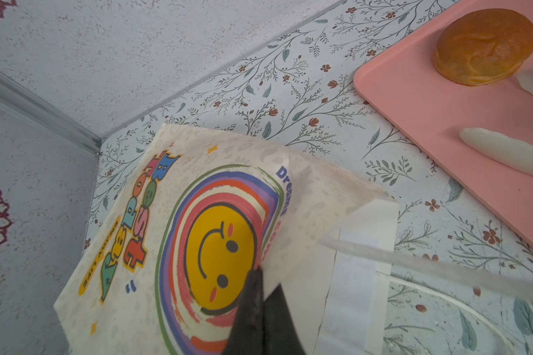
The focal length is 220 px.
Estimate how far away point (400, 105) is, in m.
0.30
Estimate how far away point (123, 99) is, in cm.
51.8
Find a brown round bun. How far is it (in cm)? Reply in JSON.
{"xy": [485, 44], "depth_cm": 25.4}
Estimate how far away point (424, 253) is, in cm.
22.5
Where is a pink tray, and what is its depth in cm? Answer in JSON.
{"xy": [516, 192], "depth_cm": 22.0}
